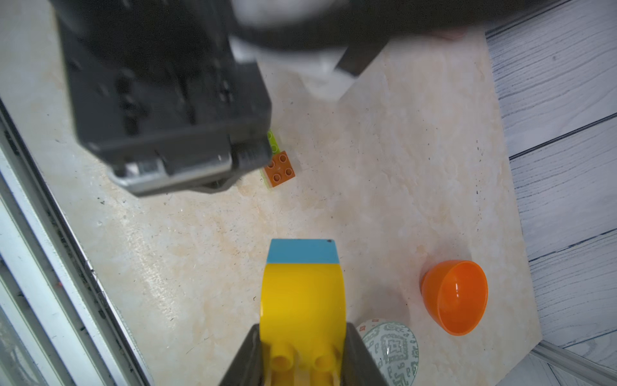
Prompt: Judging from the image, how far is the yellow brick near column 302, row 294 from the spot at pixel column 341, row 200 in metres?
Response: Close to 0.252 metres.

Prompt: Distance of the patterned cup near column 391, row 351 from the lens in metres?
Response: About 0.306 metres from the camera.

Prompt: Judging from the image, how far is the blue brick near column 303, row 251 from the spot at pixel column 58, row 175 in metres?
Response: I get 0.283 metres.

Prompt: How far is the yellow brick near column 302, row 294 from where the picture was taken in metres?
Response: Close to 0.079 metres.

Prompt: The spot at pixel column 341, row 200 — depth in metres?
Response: It's about 0.322 metres away.

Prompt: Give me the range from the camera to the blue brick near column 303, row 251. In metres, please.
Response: The camera is 0.094 metres from the blue brick near column 303, row 251.

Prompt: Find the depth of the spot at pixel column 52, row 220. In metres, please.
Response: Its depth is about 0.220 metres.

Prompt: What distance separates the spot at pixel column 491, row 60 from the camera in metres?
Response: I'd estimate 0.448 metres.

